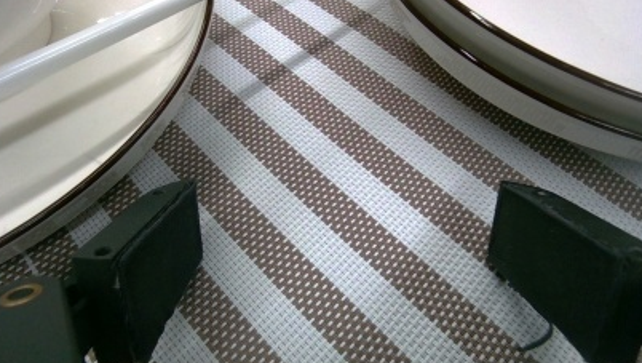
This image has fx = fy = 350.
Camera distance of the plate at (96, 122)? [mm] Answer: 108
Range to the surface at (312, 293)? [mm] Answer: 94
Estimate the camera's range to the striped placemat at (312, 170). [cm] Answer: 11.1
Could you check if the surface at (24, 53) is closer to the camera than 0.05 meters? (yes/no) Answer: No.
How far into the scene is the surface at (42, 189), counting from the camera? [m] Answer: 0.097
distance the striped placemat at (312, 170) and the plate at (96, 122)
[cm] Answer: 7.0
